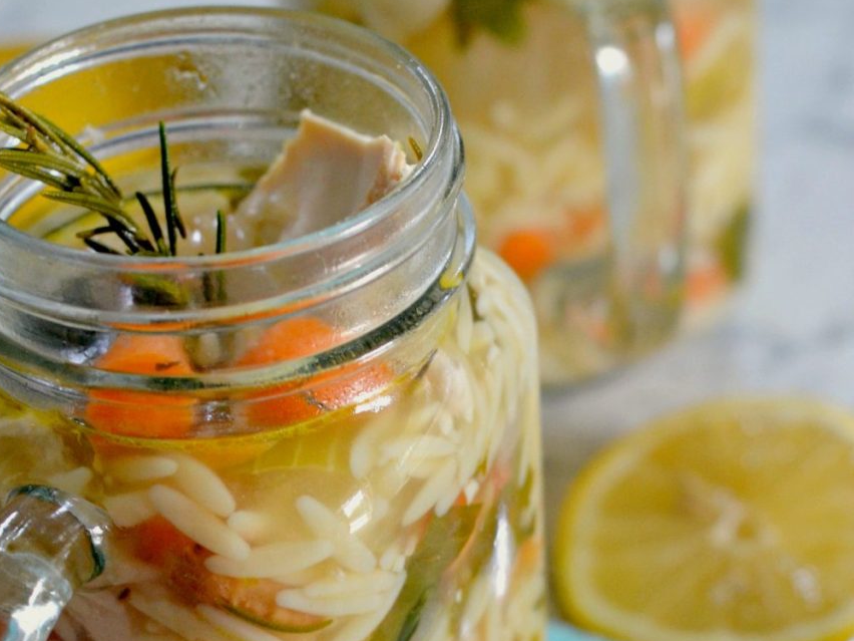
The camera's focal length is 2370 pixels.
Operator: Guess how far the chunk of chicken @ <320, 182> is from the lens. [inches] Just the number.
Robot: 13.1
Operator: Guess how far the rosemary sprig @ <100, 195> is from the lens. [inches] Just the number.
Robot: 12.8
